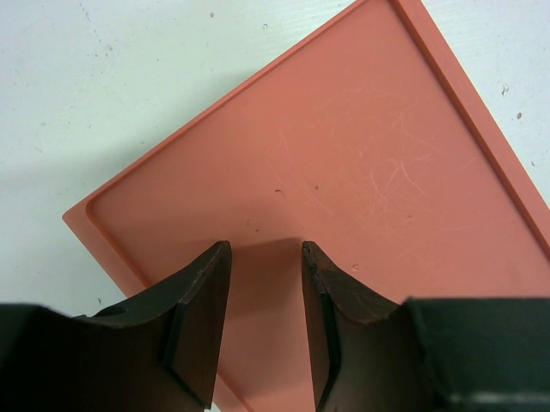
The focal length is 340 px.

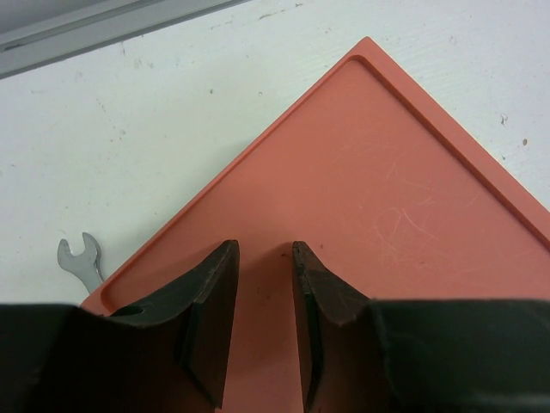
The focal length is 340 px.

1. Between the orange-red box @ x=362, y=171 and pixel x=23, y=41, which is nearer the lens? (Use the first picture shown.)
the orange-red box @ x=362, y=171
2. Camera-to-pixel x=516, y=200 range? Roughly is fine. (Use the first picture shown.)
about 15 centimeters
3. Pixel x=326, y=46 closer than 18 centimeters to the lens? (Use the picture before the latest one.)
yes
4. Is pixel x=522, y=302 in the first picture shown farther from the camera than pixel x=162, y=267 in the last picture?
no
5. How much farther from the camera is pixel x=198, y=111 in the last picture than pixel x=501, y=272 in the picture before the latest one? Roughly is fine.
14 centimeters
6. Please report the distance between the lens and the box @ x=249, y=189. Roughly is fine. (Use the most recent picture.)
about 15 centimeters
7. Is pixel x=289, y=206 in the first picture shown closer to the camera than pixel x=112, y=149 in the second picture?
yes
